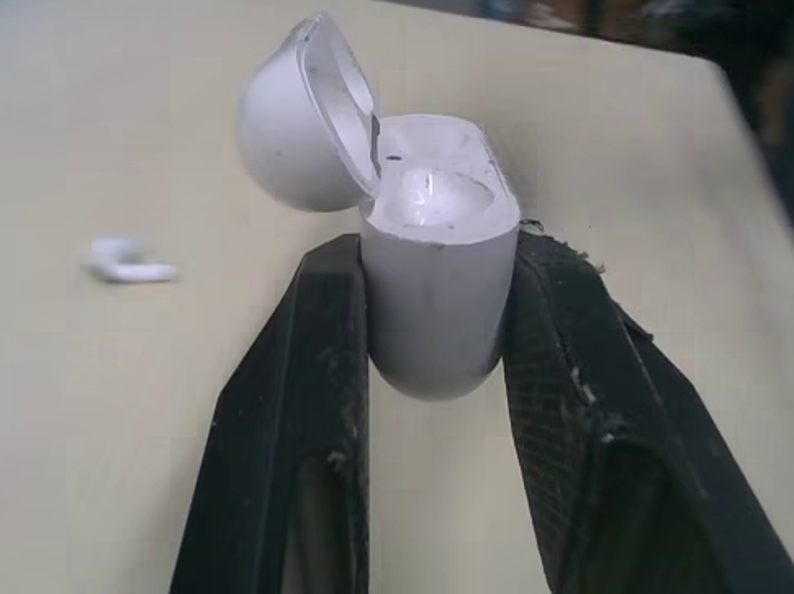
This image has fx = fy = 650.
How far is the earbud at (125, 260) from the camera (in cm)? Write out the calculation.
Actual size ≈ 2.9 cm
Edge pixels: (89, 257), (171, 264)
Apparent size = √((171 − 89)² + (264 − 257)²) = 82 px
Distance from the camera = focal length × actual size / apparent size = 650 × 2.9 / 82 = 23.0 cm
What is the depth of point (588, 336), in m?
0.067
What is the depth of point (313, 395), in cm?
6.3
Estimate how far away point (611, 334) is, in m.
0.068
